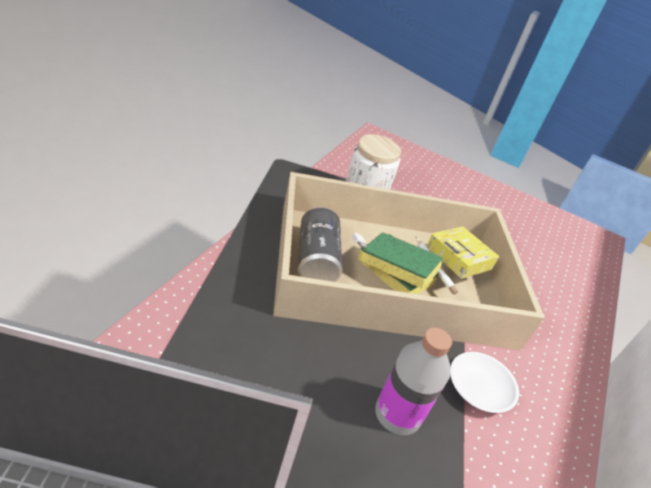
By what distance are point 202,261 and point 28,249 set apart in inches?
52.32

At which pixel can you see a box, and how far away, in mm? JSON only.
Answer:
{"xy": [462, 251], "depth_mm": 849}

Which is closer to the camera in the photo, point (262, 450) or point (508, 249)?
point (262, 450)

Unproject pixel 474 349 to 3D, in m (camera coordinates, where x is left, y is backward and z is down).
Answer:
(-0.222, -0.799, 0.157)

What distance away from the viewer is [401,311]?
0.760 m

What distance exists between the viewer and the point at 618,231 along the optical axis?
8.542 feet

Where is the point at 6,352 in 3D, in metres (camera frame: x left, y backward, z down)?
(0.270, -0.454, 0.092)

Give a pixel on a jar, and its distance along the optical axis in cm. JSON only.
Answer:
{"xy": [374, 162], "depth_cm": 91.8}

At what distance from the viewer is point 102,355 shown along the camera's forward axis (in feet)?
1.445

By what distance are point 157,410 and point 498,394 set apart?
47.1cm

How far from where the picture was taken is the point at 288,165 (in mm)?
1068

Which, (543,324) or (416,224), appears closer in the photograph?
(543,324)

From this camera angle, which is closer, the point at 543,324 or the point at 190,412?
the point at 190,412

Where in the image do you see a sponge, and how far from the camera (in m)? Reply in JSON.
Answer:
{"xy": [401, 259], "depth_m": 0.813}

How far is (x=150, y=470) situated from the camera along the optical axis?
522 millimetres

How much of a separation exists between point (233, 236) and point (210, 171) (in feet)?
5.318

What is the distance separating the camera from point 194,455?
1.636ft

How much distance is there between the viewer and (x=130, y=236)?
2.003 meters

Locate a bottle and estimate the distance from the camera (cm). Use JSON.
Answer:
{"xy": [415, 383], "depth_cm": 59.9}

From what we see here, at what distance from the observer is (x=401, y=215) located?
965 millimetres

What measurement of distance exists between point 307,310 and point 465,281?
0.994 feet
